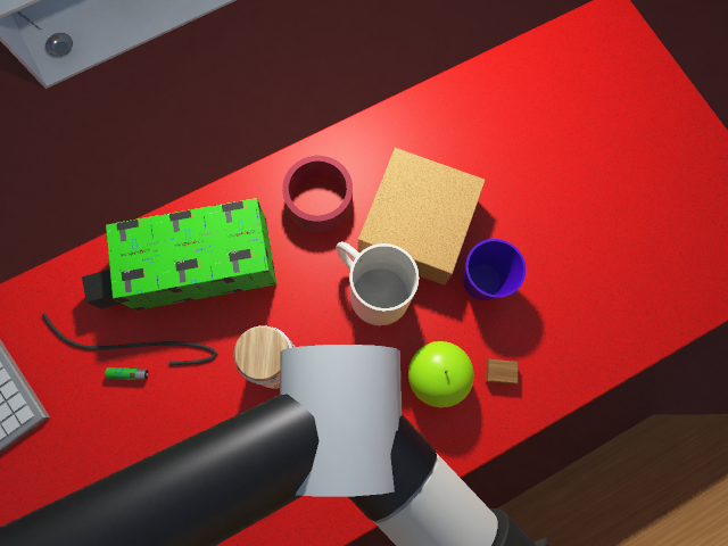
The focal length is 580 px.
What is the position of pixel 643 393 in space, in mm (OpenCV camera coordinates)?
(724, 311, 1493)

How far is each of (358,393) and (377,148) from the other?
0.488 metres

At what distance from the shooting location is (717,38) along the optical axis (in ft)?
5.756

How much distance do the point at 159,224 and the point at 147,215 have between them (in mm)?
99

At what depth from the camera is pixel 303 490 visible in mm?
397

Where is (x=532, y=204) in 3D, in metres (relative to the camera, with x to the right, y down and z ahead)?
(0.236, -0.096, 0.803)

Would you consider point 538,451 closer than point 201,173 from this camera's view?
Yes

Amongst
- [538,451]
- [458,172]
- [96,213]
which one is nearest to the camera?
[458,172]

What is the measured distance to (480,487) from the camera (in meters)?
1.430

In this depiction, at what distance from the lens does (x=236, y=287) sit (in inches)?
29.12

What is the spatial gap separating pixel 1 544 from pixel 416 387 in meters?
0.448

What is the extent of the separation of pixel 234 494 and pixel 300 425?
0.200 feet

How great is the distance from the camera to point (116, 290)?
0.683 metres

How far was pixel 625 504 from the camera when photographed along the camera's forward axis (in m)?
1.022

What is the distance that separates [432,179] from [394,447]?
411 mm

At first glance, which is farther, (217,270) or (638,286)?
(638,286)

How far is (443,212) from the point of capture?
72.9cm

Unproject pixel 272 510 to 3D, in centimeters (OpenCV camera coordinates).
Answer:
(-6.3, 16.3, 39.7)

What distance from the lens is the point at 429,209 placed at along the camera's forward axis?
729 millimetres

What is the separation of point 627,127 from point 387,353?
23.90 inches

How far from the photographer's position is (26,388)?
0.718 m

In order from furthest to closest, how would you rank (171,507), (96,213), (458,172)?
(96,213) > (458,172) > (171,507)

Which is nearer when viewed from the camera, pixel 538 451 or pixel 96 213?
pixel 538 451
